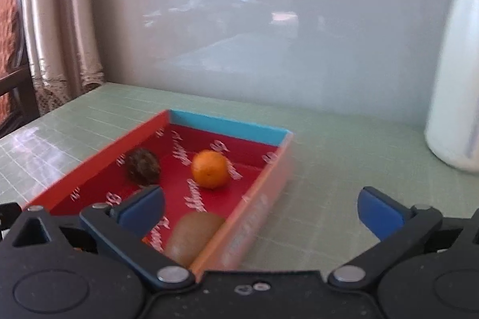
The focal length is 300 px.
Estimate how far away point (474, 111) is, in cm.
26.9
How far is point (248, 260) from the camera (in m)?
0.222
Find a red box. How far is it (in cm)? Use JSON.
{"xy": [256, 150], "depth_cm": 32.2}
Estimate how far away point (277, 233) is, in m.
0.248
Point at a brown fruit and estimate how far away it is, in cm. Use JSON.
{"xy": [194, 230], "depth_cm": 19.8}
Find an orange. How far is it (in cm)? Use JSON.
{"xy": [210, 170], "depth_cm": 28.8}
